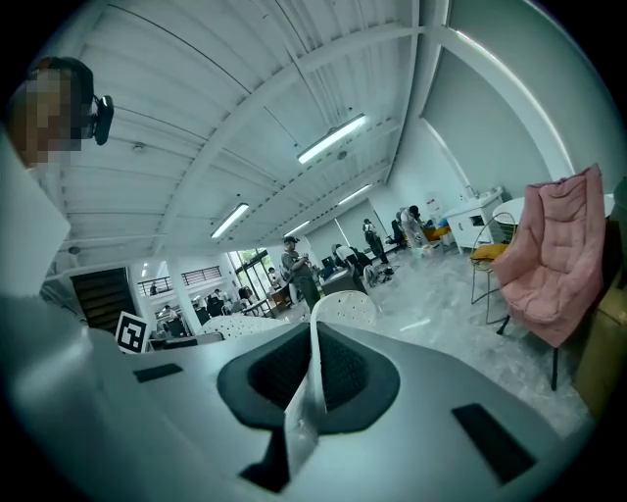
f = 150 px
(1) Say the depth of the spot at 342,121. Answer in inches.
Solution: Roughly 78.7 inches.
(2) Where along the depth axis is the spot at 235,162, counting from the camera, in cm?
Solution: Roughly 192.7 centimeters from the viewpoint.
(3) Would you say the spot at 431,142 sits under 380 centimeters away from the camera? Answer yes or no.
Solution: yes
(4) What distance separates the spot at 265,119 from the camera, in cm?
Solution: It's about 147.4 centimeters away.
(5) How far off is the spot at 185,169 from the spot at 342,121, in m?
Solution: They're about 2.513 meters apart.
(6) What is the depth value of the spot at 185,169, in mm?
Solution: About 1518 millimeters.
